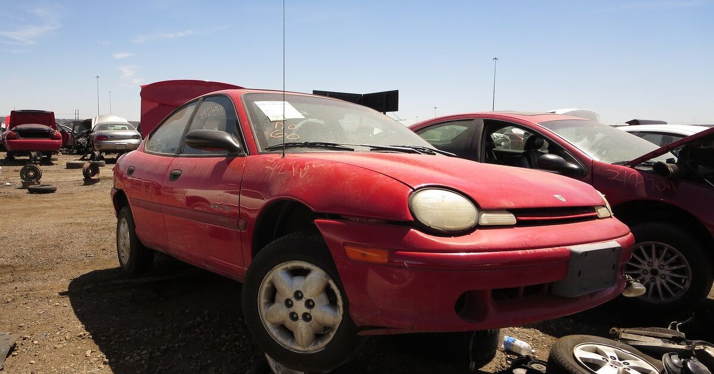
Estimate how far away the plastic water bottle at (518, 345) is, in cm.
264.1
